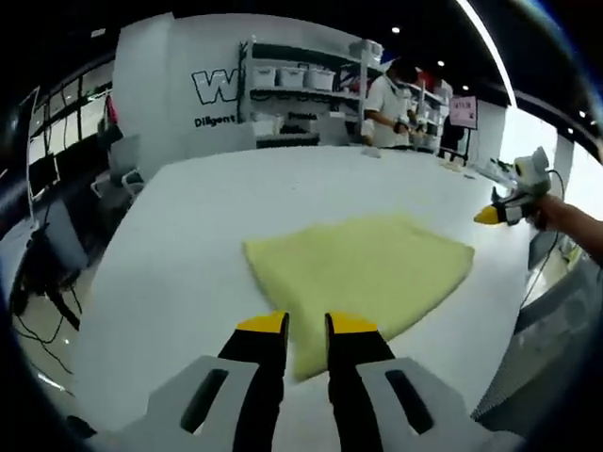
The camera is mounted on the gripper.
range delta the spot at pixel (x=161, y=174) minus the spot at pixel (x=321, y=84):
-47.8 inches.
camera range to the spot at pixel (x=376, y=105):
49.6 inches.
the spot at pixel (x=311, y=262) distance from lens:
10.9 inches.
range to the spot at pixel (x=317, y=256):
11.3 inches.
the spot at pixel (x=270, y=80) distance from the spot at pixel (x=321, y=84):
22.8 inches.
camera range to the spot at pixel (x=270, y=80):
67.6 inches.
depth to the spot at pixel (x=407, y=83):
44.2 inches.
